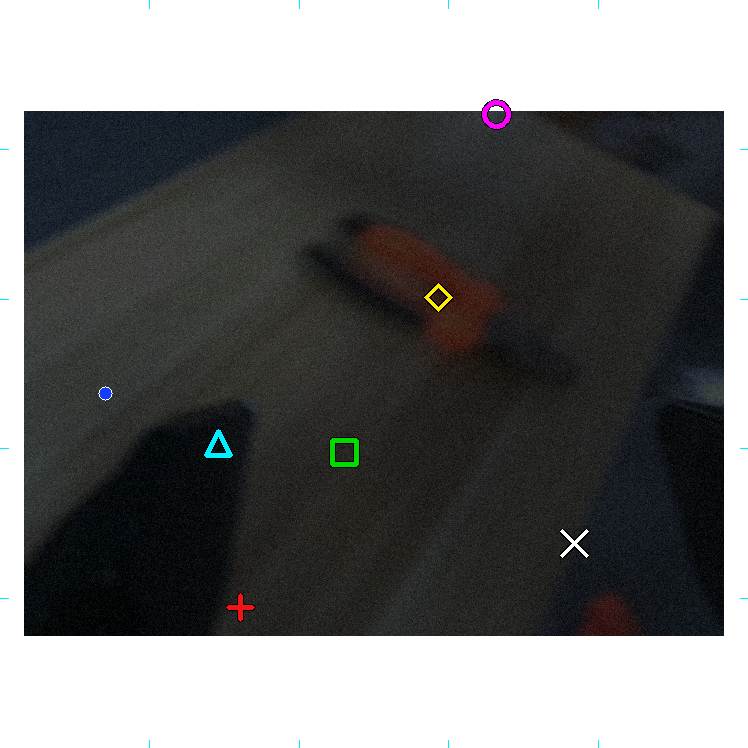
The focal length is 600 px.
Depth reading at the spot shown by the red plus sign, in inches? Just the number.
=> 8.7
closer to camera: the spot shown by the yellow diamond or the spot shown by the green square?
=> spot shown by the green square
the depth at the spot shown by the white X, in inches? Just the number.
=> 10.1
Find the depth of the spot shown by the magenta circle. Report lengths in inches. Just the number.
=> 19.0
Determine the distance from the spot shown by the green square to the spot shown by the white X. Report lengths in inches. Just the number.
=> 4.2
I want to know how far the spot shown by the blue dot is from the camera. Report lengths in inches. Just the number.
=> 10.3
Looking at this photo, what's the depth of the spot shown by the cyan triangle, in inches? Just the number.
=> 3.5
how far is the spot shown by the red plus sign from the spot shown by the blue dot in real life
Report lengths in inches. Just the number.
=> 4.3
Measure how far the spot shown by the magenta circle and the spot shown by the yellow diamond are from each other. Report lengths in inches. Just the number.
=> 9.6
